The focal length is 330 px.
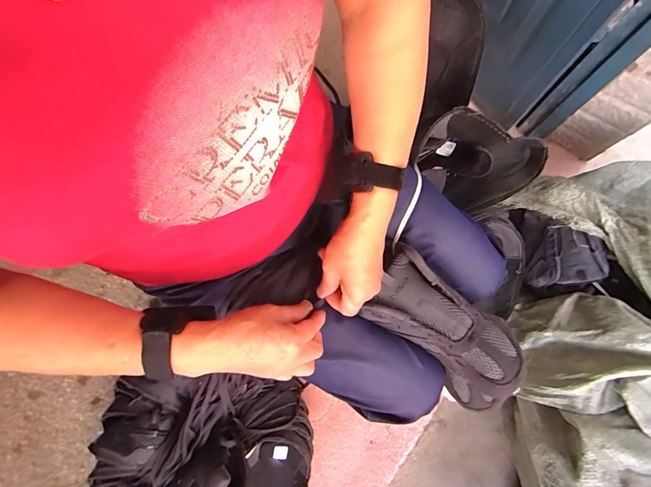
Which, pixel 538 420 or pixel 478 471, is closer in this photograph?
pixel 538 420

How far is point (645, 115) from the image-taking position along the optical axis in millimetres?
731

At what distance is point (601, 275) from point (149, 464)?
0.888 m

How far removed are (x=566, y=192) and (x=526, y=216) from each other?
0.283 feet

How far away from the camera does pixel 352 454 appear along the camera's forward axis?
30.37 inches

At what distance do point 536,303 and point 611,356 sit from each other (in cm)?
14.4

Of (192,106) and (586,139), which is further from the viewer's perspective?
(586,139)

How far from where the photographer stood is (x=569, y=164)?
0.959m

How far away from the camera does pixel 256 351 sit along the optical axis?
0.310m

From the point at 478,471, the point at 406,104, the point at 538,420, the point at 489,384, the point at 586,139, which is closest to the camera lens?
the point at 406,104

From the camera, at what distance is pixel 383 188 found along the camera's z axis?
30.4cm

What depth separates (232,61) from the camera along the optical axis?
155 millimetres

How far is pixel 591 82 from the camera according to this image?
27.96 inches

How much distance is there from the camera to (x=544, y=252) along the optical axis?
66.2 cm

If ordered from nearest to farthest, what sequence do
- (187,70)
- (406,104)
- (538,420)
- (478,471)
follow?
(187,70), (406,104), (538,420), (478,471)

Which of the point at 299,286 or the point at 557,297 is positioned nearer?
the point at 299,286

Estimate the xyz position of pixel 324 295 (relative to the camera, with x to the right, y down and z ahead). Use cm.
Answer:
(-0.1, 5.9, 38.1)

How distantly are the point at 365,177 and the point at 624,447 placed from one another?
591mm

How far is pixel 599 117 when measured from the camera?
792mm

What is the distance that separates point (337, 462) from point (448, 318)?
585 mm

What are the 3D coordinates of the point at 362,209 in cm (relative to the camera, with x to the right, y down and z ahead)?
(3.4, -3.2, 30.9)

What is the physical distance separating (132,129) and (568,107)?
3.172 ft

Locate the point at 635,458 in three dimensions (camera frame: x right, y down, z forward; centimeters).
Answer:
(46.3, 32.3, 49.8)
